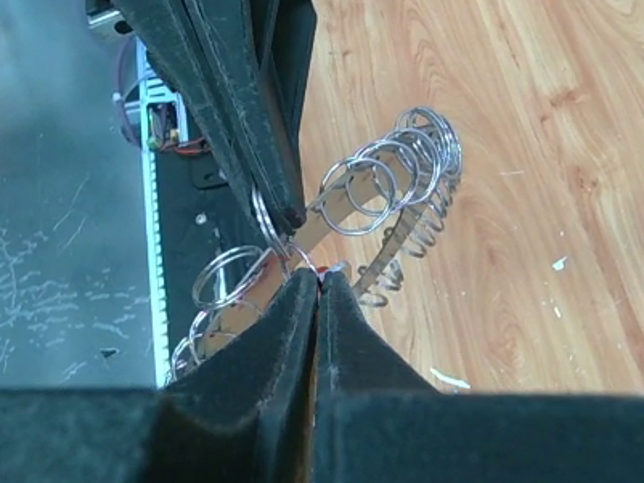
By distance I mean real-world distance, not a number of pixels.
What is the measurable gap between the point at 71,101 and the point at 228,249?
0.25 meters

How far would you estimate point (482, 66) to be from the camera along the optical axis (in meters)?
0.61

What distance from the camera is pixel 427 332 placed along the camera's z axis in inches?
20.79

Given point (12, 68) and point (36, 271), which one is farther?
point (12, 68)

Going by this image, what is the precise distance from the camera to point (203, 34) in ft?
0.47

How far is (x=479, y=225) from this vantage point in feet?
1.82

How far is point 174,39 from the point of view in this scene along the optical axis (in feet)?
0.47

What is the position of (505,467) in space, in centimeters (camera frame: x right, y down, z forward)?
(0.9, 1.1, 3.2)

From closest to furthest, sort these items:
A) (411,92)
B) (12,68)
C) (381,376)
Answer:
(381,376)
(411,92)
(12,68)

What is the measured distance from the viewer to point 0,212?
2.038 feet

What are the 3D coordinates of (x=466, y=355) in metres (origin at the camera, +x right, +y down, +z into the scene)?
(0.120, 0.094, 0.518)

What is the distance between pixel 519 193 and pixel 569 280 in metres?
0.09

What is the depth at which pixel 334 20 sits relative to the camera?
2.137 ft

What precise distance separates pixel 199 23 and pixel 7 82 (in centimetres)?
63.4

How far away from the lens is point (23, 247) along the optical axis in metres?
0.60

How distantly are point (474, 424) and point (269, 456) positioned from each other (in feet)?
0.09

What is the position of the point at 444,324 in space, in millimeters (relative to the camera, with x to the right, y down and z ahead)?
(103, 70, 528)

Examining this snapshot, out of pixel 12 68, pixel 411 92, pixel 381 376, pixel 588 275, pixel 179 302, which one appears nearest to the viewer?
pixel 381 376

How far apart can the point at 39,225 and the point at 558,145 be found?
499 mm

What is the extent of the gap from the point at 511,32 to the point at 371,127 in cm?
17.8

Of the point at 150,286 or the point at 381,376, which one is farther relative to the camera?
the point at 150,286

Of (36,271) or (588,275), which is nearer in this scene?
(588,275)

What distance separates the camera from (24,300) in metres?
0.58
